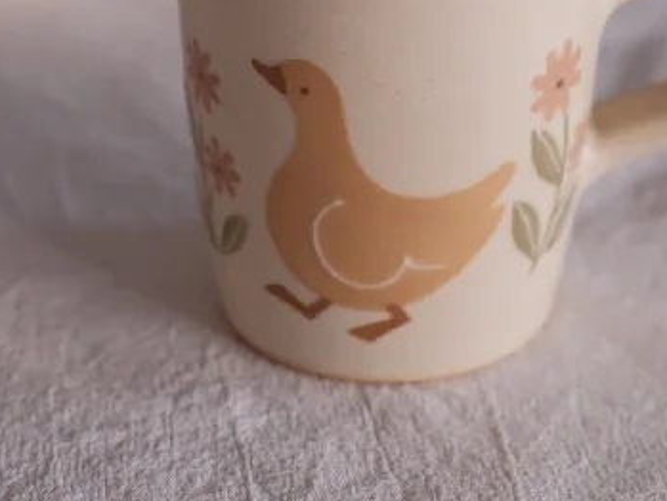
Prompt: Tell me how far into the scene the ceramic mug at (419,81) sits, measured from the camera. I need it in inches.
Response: That's 18.6in.

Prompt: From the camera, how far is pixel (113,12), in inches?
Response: Roughly 25.0in.

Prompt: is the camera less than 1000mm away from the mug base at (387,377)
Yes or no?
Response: yes

